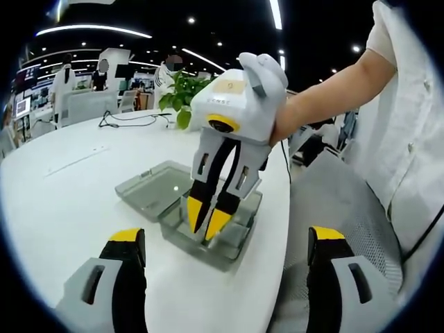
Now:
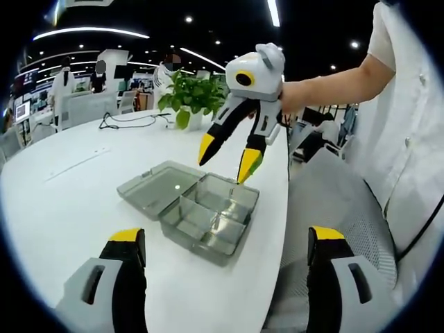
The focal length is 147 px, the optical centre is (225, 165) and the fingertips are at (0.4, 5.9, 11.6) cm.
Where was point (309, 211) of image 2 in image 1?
[311, 213]
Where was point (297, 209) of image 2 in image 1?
[299, 212]
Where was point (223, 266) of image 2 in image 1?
[226, 270]
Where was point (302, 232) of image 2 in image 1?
[304, 234]
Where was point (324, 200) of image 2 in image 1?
[326, 203]
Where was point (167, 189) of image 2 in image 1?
[166, 190]
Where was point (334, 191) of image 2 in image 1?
[336, 193]
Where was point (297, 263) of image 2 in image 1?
[299, 266]
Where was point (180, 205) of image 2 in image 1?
[180, 207]
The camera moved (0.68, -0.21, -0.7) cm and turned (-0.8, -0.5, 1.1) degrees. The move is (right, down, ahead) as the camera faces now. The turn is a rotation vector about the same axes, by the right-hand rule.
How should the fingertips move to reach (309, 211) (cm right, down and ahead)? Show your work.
Match in image 1: (311, 213)
Lens distortion: too large to triangulate
Depth ≈ 26.7 cm
Right of the camera ≈ 18.3 cm
Down from the camera ≈ 9.8 cm
Offset = (right, down, depth) − fingertips = (18.3, 9.8, 26.7) − (0.4, 5.9, 11.6) = (17.9, 3.9, 15.1) cm
Between the fingers? no
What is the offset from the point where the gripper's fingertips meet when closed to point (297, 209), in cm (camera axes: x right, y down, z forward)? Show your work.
Match in image 1: (299, 212)
Lens distortion: too large to triangulate
Depth ≈ 30.3 cm
Right of the camera ≈ 17.1 cm
Down from the camera ≈ 10.4 cm
Offset = (right, down, depth) − fingertips = (17.1, 10.4, 30.3) − (0.4, 5.9, 11.6) = (16.7, 4.5, 18.7) cm
Between the fingers? no
